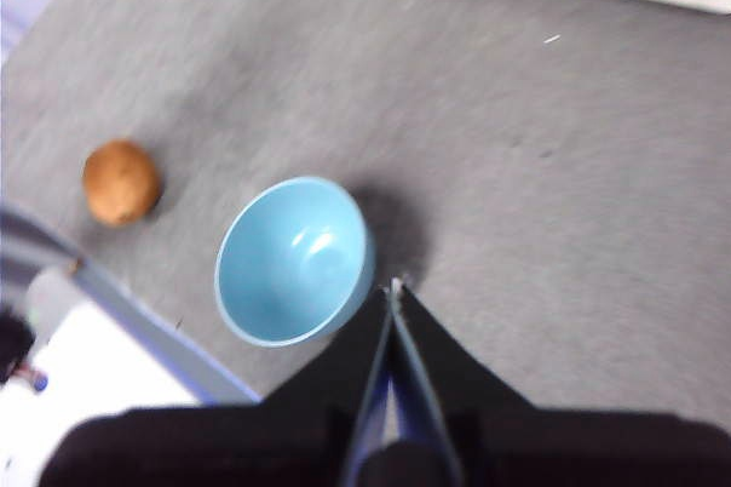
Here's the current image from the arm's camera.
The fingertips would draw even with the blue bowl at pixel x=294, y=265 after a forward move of 0.269m.
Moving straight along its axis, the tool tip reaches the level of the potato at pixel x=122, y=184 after 0.344m.
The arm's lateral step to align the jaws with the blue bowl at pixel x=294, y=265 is 0.081m to the left.
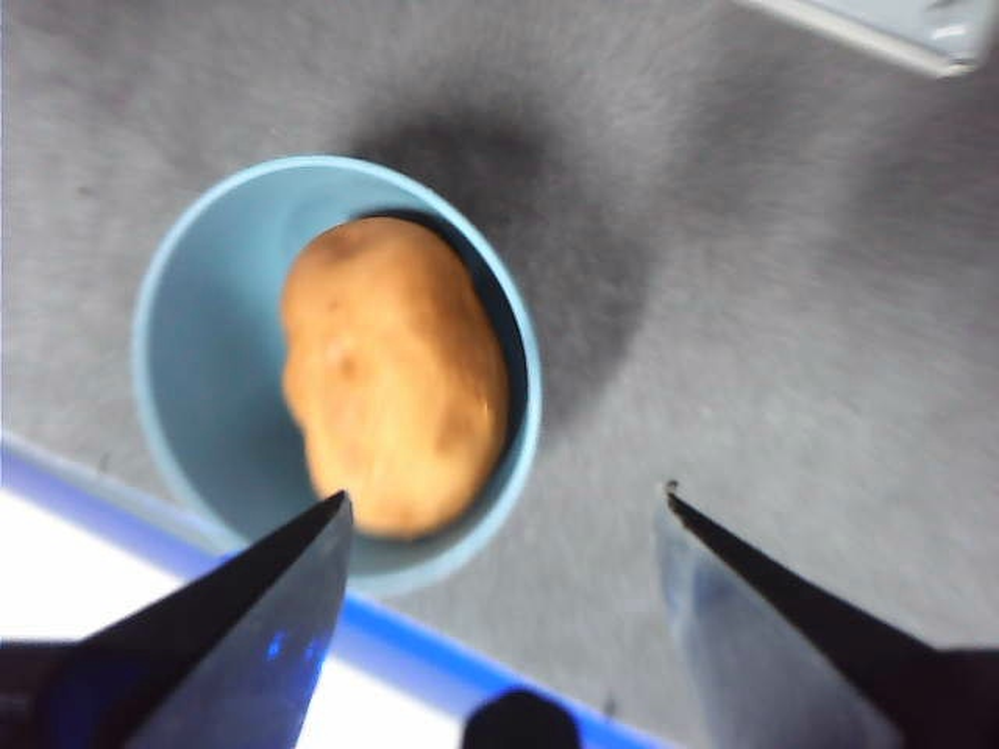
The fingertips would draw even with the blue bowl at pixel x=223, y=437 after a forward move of 0.090m.
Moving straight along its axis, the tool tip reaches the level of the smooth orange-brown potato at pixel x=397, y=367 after 0.062m.
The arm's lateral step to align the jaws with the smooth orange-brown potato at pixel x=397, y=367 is 0.031m to the left.
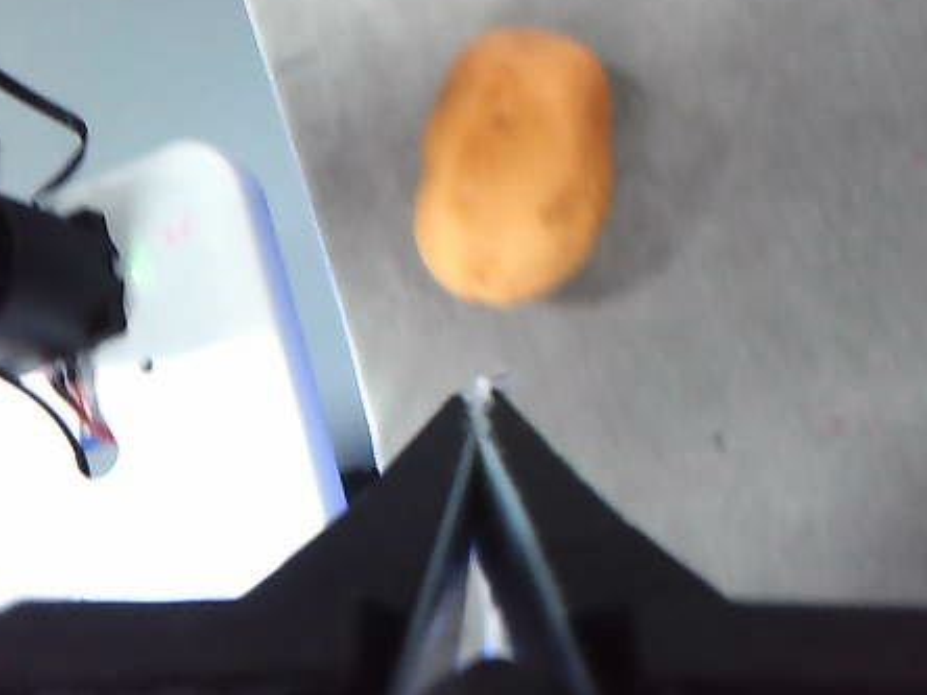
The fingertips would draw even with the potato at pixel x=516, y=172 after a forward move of 0.155m.
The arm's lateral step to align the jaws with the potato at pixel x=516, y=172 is 0.010m to the right.
